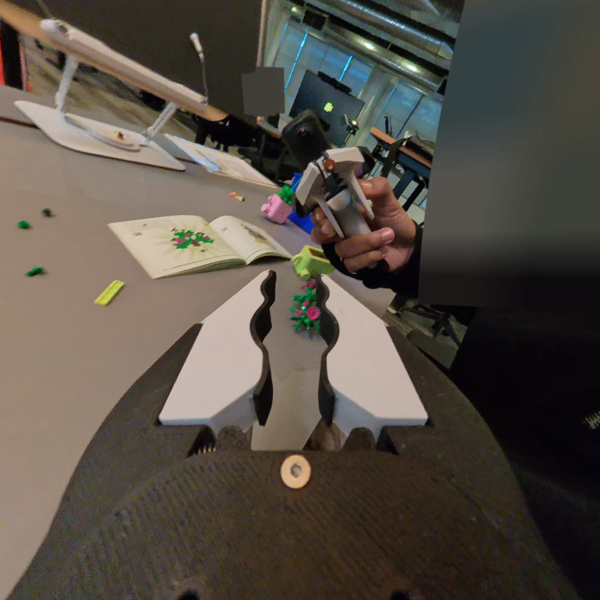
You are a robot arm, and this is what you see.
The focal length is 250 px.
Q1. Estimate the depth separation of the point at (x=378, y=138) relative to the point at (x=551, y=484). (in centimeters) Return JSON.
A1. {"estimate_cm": 150.6}

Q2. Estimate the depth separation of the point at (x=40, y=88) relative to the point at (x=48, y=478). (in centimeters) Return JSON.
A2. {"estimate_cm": 220.9}

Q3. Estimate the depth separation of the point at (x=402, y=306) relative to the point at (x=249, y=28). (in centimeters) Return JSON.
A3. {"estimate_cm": 189.3}

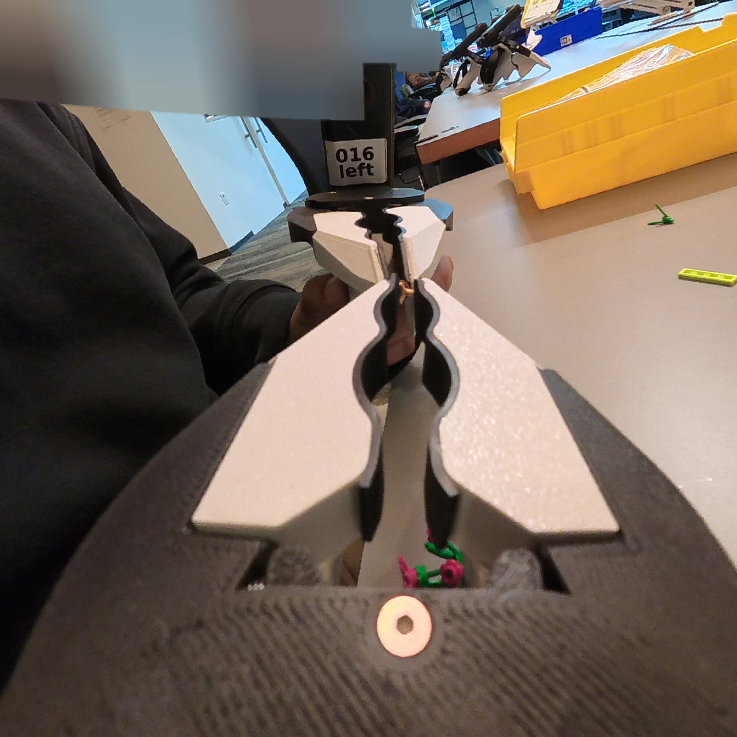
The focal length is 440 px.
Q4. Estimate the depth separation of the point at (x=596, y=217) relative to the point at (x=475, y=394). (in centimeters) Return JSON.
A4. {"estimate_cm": 30.1}

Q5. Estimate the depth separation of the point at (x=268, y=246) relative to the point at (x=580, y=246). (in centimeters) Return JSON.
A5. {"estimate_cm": 365.9}

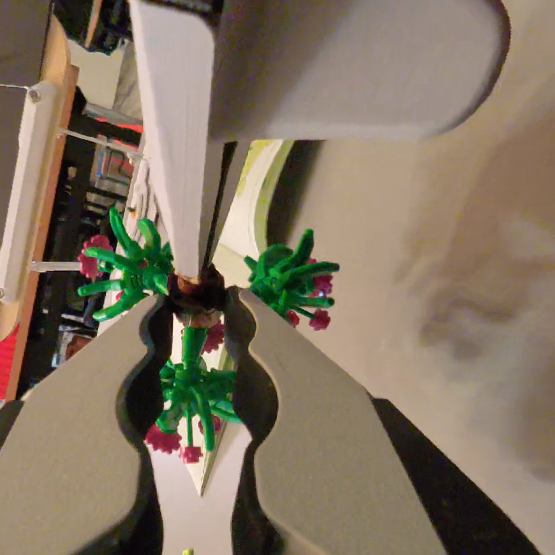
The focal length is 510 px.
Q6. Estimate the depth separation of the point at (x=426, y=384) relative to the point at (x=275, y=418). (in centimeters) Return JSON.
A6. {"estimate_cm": 7.5}

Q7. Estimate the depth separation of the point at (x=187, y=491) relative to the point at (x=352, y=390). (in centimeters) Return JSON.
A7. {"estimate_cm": 20.7}

